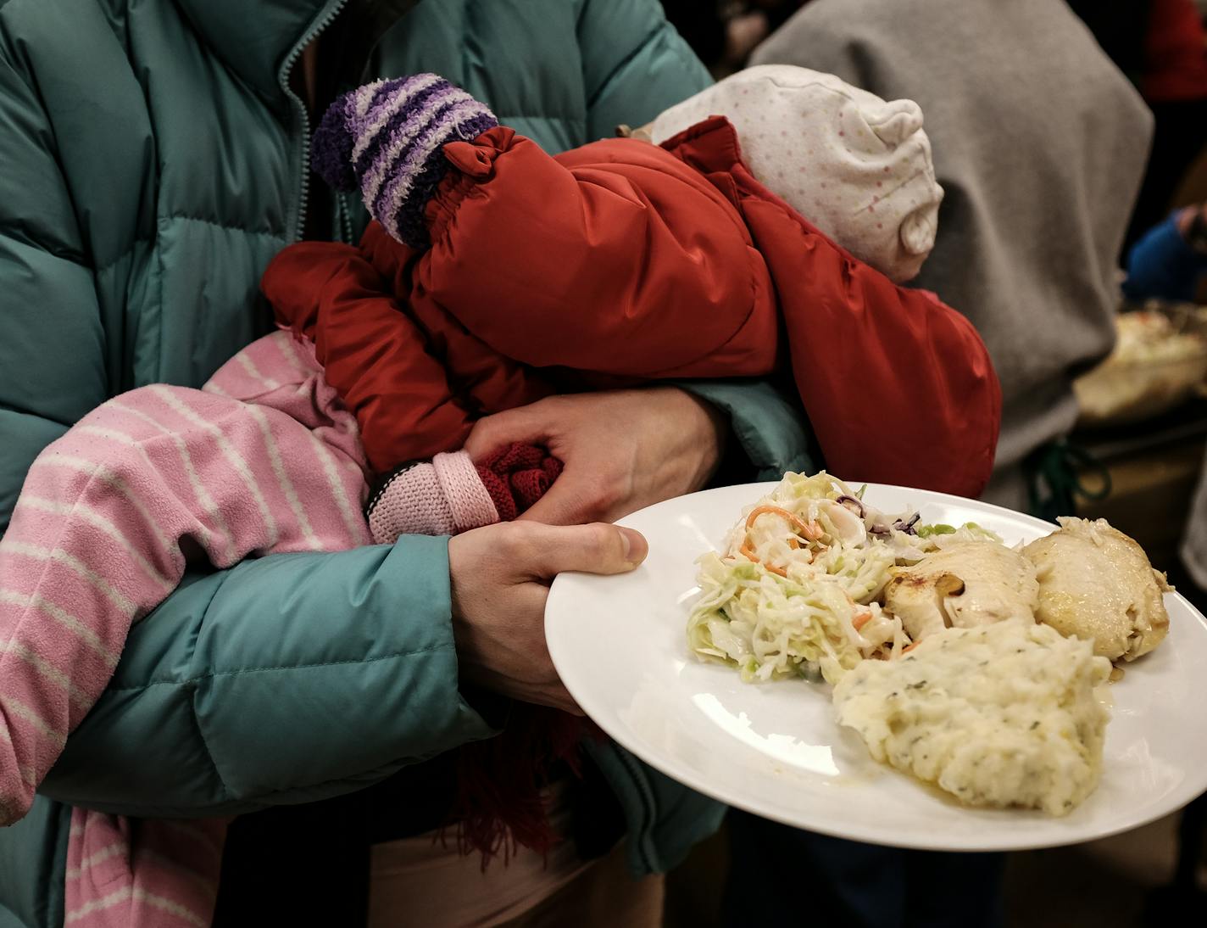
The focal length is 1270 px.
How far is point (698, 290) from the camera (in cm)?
60.2
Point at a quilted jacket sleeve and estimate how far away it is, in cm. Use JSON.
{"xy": [597, 259], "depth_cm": 57.6}
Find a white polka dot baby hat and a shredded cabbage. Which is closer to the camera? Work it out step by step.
White polka dot baby hat: at (831, 159), depth ≈ 65.5 cm
Shredded cabbage: at (808, 583), depth ≈ 54.6 cm
Compare the depths: 54.6 < 65.5
Closer to the camera: shredded cabbage
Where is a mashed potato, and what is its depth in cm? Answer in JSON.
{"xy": [987, 714], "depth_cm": 47.4}
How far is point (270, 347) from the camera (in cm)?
64.0
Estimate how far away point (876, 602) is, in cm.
55.3
